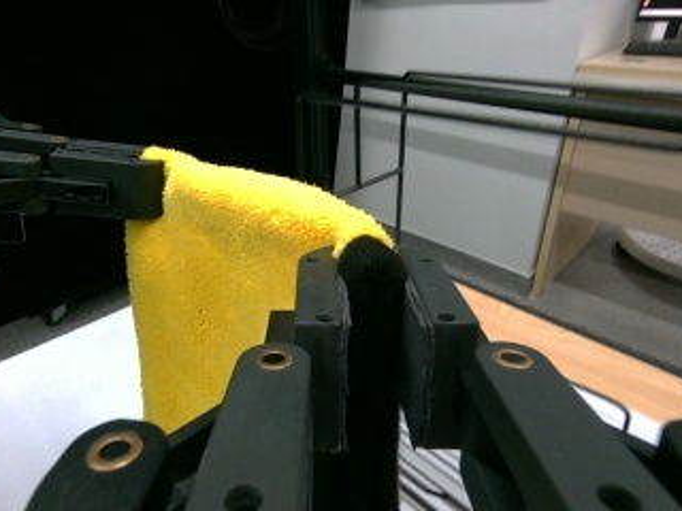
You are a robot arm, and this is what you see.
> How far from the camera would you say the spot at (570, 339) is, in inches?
Depth: 19.8 inches.
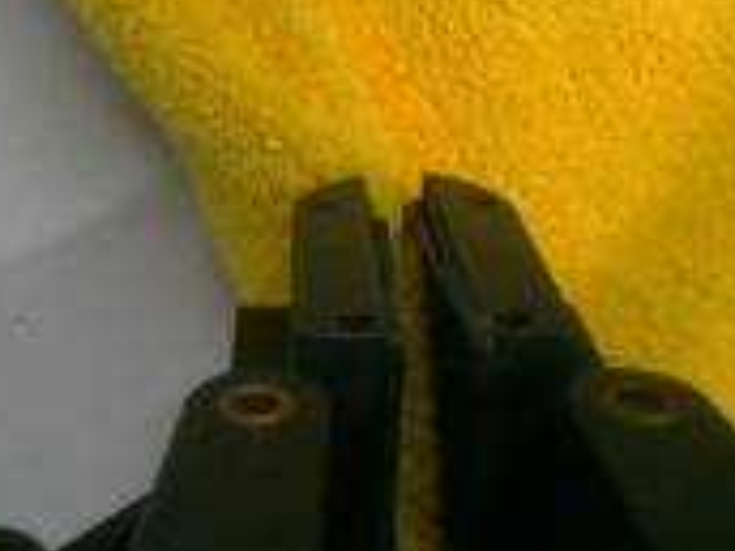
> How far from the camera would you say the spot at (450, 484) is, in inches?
Depth: 3.3 inches.
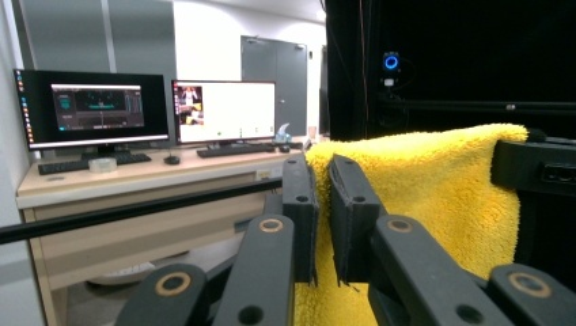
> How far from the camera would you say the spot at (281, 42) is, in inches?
Depth: 191.8 inches.
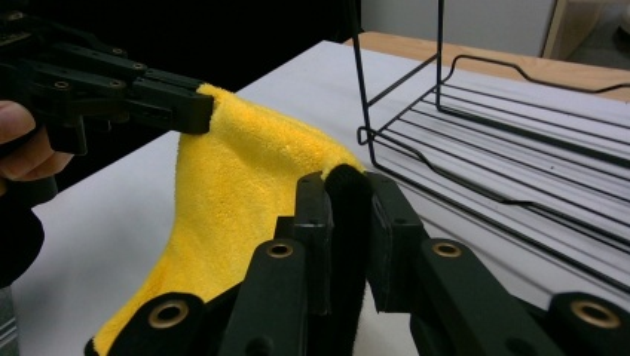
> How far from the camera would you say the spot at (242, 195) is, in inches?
Depth: 6.7 inches.
